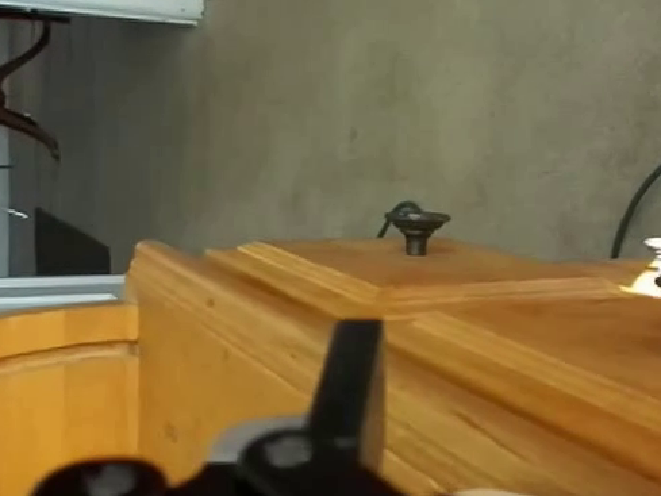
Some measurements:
- Determine the distance from the surface at x=342, y=438 to the carpet located at x=465, y=2.
- ~1.6 metres
- Determine the distance from the surface at x=366, y=79 to the surface at x=57, y=87.
- ~4.0 metres
- Determine the distance from the surface at x=383, y=197 to the surface at x=237, y=310.
- ~1.6 metres
- Determine the distance from the surface at x=437, y=470 to the surface at x=322, y=134.
- ~2.0 metres
- How much further from the camera does the surface at x=57, y=87 appear to be than the surface at x=383, y=197?
- ~3.7 metres
